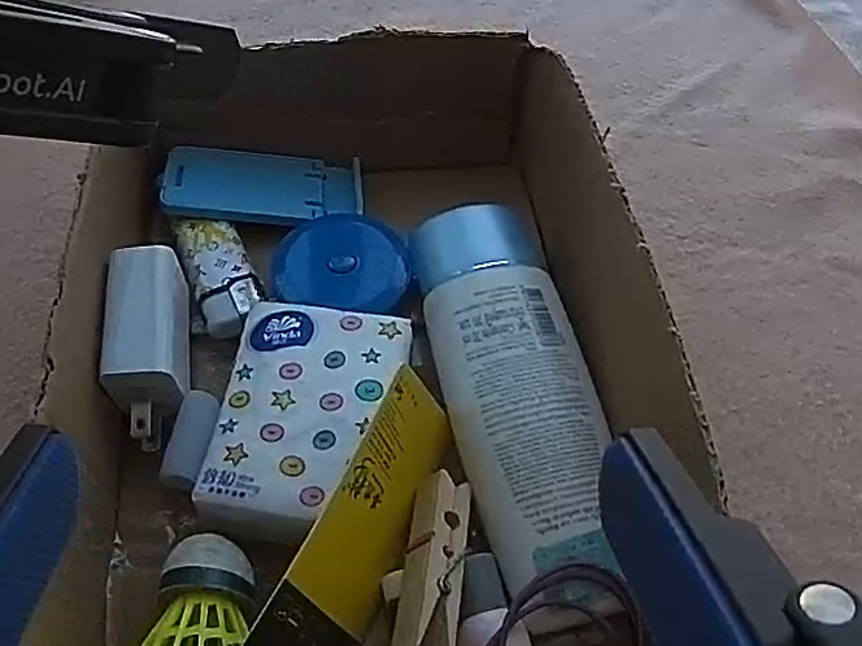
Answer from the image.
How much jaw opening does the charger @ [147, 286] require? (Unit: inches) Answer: 1.1 in.
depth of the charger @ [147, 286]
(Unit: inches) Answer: 9.9 in.
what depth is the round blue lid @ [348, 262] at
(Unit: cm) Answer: 28.2 cm.
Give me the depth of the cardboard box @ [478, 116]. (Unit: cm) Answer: 32.0 cm.
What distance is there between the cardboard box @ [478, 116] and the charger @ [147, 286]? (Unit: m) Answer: 0.151 m.
